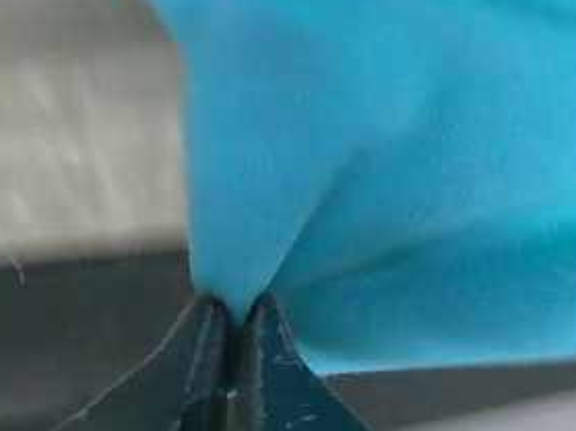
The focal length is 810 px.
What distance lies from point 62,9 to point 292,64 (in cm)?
5.6

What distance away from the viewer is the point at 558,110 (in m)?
0.222

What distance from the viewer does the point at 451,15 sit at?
7.93 inches

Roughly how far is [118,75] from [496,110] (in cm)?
9.9

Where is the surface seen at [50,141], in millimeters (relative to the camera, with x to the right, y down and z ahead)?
(-62, -20, 211)

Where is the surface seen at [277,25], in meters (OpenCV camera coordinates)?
(-0.002, -0.044, 0.188)

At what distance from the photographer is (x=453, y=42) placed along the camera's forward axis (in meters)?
0.204

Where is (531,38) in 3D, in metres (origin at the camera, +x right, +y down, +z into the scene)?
(0.063, -0.046, 0.210)

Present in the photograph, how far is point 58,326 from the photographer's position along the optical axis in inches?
9.77

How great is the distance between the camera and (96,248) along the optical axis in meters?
0.237

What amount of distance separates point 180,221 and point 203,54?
0.065 metres

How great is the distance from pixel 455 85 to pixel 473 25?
0.016m

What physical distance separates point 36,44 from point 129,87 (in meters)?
0.026

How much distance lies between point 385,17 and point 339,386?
0.160 m

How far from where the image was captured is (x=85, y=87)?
204mm

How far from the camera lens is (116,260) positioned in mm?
241

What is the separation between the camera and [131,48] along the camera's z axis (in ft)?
0.660

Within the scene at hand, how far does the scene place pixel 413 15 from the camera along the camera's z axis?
198mm
